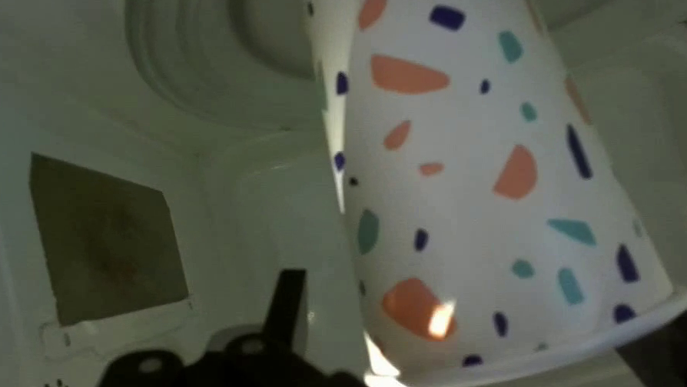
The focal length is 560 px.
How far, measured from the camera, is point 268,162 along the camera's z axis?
365 millimetres

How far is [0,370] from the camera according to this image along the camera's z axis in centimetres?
12.7

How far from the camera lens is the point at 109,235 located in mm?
200

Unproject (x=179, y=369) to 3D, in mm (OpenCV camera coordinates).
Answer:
(-31, 33, 105)

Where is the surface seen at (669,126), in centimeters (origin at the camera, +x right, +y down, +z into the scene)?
(20.7, -4.2, 35.8)

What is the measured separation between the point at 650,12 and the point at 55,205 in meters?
0.282

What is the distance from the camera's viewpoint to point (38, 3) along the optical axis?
0.149 m

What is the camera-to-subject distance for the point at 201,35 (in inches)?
6.99

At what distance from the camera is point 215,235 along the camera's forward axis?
0.331 metres

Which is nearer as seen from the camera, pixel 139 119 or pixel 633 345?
pixel 633 345

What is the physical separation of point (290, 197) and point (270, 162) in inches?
1.02

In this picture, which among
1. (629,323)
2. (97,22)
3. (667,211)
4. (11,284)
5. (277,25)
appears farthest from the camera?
(667,211)

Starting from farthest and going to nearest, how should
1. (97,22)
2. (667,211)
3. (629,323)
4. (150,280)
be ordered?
(667,211)
(150,280)
(97,22)
(629,323)

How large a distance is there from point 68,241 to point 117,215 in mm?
39

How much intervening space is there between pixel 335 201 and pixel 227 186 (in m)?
0.069

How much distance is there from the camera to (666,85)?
35.6cm

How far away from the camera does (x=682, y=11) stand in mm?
297

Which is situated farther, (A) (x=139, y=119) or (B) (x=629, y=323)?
(A) (x=139, y=119)

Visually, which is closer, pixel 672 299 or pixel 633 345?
pixel 672 299

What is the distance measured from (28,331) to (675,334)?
155 millimetres

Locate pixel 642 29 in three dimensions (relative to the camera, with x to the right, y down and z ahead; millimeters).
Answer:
(165, -90, 315)

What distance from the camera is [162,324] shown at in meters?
0.222

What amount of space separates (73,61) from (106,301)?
0.077 meters
